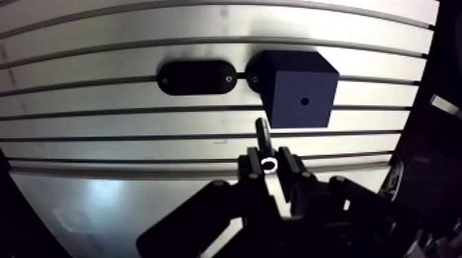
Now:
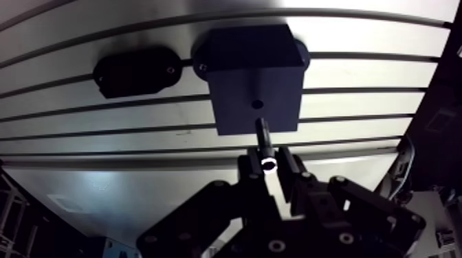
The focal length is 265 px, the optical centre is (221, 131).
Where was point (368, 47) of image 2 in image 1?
[370, 72]
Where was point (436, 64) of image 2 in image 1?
[417, 87]
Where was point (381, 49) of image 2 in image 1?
[378, 74]
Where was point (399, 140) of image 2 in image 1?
[391, 155]
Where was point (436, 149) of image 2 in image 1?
[413, 195]
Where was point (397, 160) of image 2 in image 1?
[389, 174]
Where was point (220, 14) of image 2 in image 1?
[272, 39]
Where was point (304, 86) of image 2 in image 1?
hidden
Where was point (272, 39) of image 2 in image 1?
[311, 59]
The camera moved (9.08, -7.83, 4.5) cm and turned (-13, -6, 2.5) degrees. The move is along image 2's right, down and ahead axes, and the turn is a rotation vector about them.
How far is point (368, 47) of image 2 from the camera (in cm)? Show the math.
Match in image 1: (370, 72)
Lens distortion: too large to triangulate
Depth by eye: about 23.9 cm
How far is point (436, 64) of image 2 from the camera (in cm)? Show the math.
Match in image 1: (417, 87)
Lens distortion: too large to triangulate
Depth by eye: about 24.1 cm
